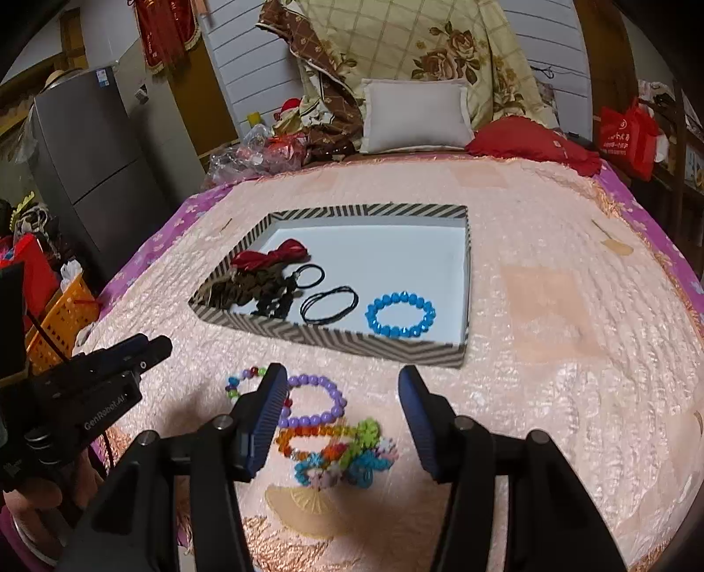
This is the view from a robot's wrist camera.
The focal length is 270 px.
### If I'm looking through this camera, how far away is the spot at (332, 144)? Use a full sentence.
Seen from the camera, the spot at (332, 144) lies at a depth of 85.1 cm.

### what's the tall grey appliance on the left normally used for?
It looks like a refrigerator, which is used to keep food and drinks cold.

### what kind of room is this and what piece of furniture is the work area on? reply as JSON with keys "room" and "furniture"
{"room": "bedroom", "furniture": "bed"}

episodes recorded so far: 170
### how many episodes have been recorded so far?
170 episodes have been recorded so far.

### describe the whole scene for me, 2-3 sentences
A shallow box with a striped rim sits on a bed with a pale pink cover, holding a blue beaded bracelet and several dark hair ties along with a red one. More colorful beaded bracelets lie on the cover in front of it, between the dark gripper fingers. Pillows and a flower-patterned cloth are at the far end, with a grey fridge off to the left.

